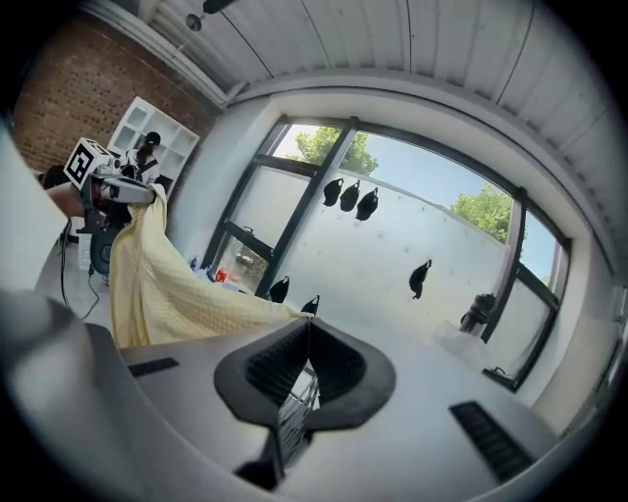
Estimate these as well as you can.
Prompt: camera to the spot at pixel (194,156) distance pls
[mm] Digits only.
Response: 1678

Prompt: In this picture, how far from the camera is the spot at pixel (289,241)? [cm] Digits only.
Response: 118.2

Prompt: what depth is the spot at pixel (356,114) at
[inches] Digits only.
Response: 42.0

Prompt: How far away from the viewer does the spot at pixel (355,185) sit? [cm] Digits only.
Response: 111.4

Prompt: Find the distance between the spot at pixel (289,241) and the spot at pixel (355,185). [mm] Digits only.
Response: 698

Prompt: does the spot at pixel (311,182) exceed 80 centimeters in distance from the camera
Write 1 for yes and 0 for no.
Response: 1

